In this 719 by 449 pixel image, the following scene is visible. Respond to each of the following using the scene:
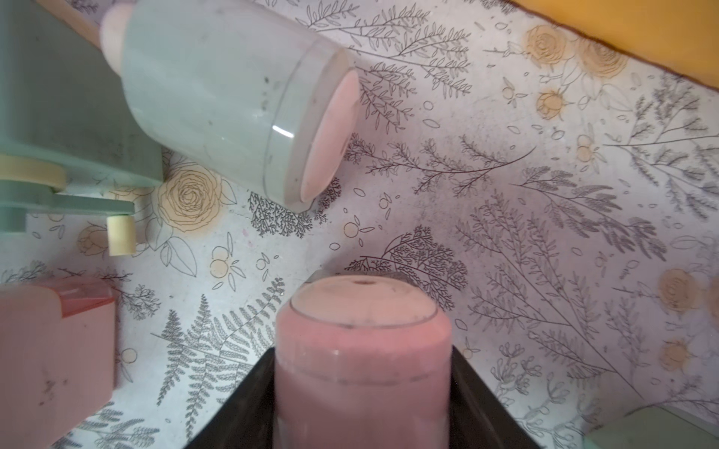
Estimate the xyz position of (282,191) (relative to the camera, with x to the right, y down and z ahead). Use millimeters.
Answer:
(-23, -8, 80)

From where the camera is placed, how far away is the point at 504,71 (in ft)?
0.558

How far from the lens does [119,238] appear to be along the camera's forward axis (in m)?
0.131

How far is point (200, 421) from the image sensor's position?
0.144 meters

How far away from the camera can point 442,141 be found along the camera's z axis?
6.47 inches

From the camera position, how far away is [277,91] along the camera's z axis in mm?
68

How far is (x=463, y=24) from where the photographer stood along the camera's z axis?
0.558 ft

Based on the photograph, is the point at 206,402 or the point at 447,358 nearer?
the point at 447,358

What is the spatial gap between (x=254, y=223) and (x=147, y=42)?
0.312 ft

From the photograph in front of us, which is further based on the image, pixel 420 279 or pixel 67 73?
pixel 420 279

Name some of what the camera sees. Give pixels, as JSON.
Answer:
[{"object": "held pink sharpener", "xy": [361, 350]}]

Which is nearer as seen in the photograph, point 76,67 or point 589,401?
point 76,67

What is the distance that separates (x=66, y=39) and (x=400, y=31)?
165 millimetres

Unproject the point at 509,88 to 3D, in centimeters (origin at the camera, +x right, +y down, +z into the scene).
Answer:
(10.4, -8.3, 17.0)

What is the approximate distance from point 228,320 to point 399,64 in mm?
184

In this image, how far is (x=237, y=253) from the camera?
0.498 ft

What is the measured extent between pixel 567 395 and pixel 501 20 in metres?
0.233

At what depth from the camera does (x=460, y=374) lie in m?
0.079
